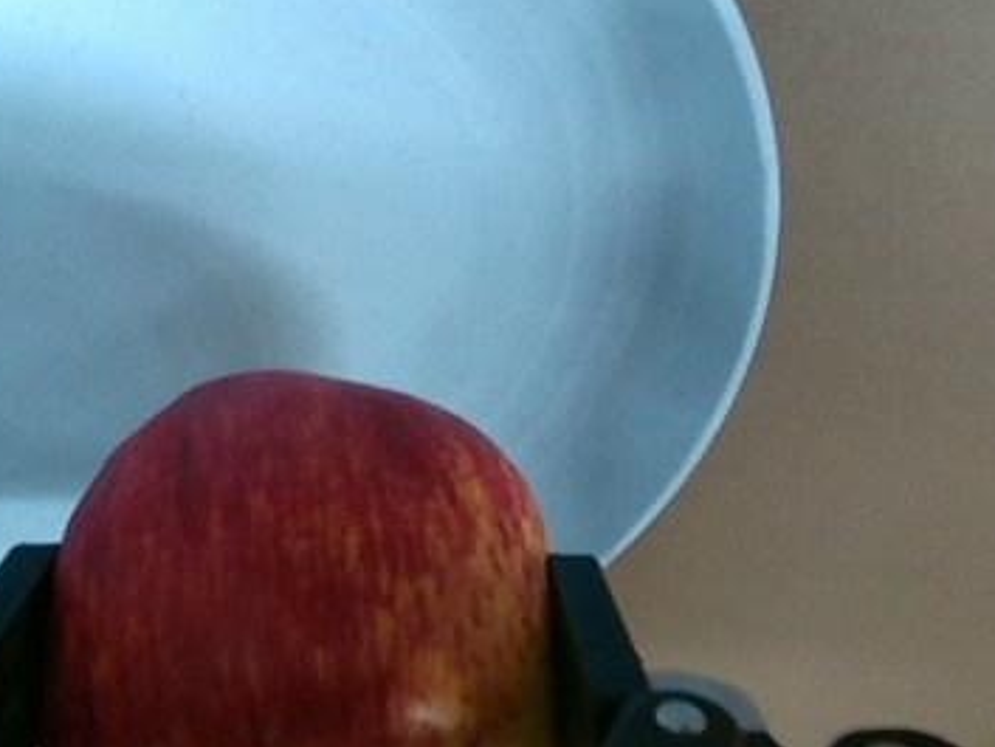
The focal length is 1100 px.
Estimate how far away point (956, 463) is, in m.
0.26
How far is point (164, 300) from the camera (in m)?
0.20
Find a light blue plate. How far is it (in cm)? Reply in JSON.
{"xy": [23, 97], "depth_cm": 17.4}
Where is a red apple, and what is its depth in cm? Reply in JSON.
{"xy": [303, 621], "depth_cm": 11.8}
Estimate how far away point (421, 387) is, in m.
0.21
